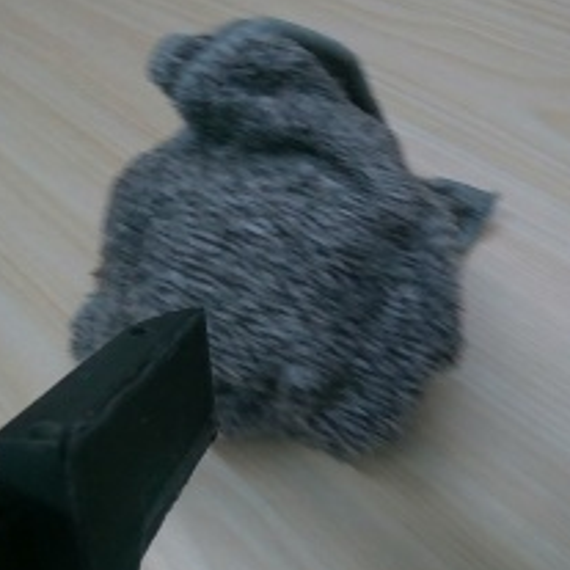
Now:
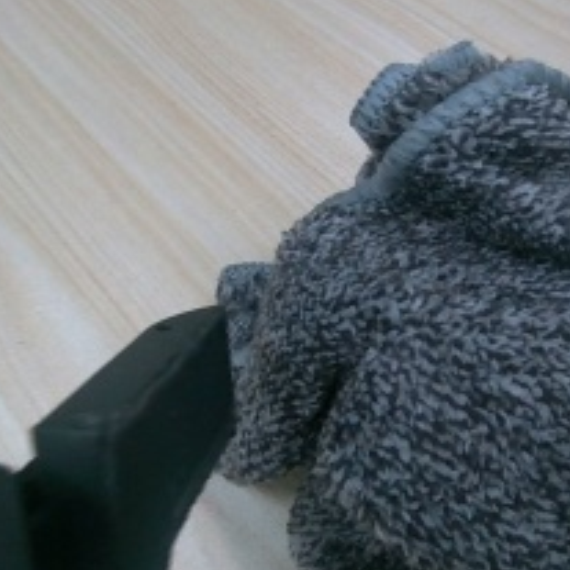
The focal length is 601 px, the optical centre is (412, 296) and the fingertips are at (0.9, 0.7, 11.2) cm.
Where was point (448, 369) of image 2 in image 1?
[205, 219]
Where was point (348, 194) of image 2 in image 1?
[170, 141]
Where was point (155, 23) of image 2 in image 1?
[59, 67]
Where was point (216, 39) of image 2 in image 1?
[109, 73]
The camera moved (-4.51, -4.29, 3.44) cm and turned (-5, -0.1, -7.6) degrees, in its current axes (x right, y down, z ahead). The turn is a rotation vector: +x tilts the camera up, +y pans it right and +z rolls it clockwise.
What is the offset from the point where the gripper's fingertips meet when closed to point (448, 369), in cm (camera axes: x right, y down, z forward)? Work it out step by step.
Same point in image 1: (205, 219)
Lens distortion: small
Without the rotation = (205, 219) rotated by (5, 0.1, 7.6) degrees = (218, 138)
Disparity in y = 138 - 369 = -231 px
Pixels from centre = 138 - 296 = -158 px
Depth = (focal length × move down - pixels from centre × move ahead) / disparity = (601 × (-4.29) - (-158) × 3.44) / (-231) = (-2578.29 - (-543.52)) / (-231) = -2034.77 / (-231) = 8.8 cm
Right of the camera = (x - centre x) × depth / focal length = (448 - 412) × 8.8 / 601 = 0.5 cm
Down from the camera = (y - centre y) × depth / focal length = (369 - 296) × 8.8 / 601 = 1.1 cm
From the fingertips = (right, down, depth) - fingertips = (0.5, 1.1, 8.8) - (0.9, 0.7, 11.2) = (-0.4, 0.4, -2.4) cm
Between the fingers? yes
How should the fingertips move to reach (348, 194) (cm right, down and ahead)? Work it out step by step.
Same point in image 1: (170, 141)
Lens distortion: small
Without the rotation = (170, 141) rotated by (5, 0.1, 7.6) degrees = (191, 52)
Disparity in x = 191 - 348 = -157 px
Pixels from centre = 191 - 412 = -221 px
Depth = (focal length × move right - pixels from centre × move ahead) / disparity = (601 × (-4.51) - (-221) × 3.44) / (-157) = (-2710.51 - (-760.24)) / (-157) = -1950.27 / (-157) = 12.4 cm
Right of the camera = (x - centre x) × depth / focal length = (348 - 412) × 12.4 / 601 = -1.3 cm
Down from the camera = (y - centre y) × depth / focal length = (194 - 296) × 12.4 / 601 = -2.1 cm
From the fingertips = (right, down, depth) - fingertips = (-1.3, -2.1, 12.4) - (0.9, 0.7, 11.2) = (-2.2, -2.8, 1.2) cm
Between the fingers? no
